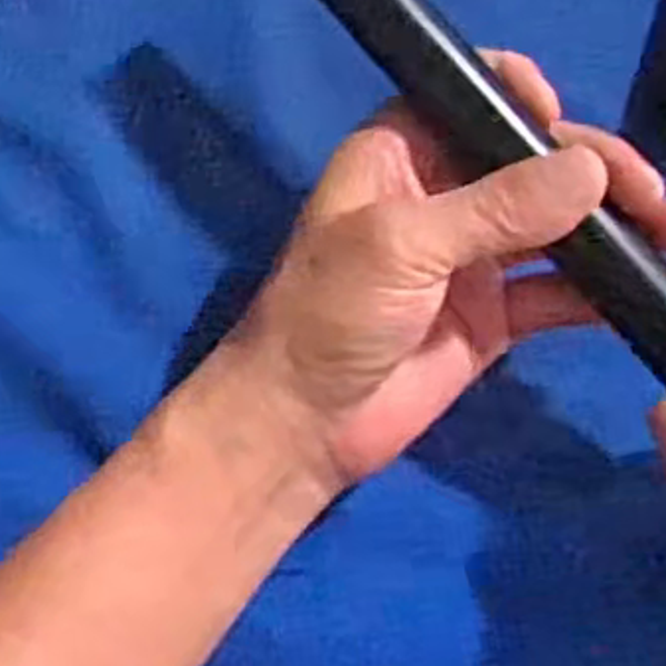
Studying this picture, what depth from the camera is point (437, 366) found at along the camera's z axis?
379 mm

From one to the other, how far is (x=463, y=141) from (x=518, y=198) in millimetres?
35

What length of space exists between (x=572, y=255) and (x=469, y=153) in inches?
1.70

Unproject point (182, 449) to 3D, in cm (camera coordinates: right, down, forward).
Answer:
(-4.3, 3.3, 34.9)

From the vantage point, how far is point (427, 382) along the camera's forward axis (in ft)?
1.243

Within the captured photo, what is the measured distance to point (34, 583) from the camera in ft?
1.125

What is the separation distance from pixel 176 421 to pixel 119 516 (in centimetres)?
3.1

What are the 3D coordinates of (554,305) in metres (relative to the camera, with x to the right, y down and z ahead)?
(0.068, -0.009, 0.385)

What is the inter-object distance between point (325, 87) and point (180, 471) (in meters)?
0.149

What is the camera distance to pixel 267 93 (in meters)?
0.422

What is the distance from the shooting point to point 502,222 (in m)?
0.337

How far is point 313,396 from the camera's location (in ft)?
1.147

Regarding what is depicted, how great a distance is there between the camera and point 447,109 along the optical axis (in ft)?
1.194

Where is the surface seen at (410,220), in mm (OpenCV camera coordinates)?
(21, -31, 333)

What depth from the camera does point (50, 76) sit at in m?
0.408

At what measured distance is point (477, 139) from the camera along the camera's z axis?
36.2cm

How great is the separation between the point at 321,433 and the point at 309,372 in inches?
0.88

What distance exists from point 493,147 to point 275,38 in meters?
0.106
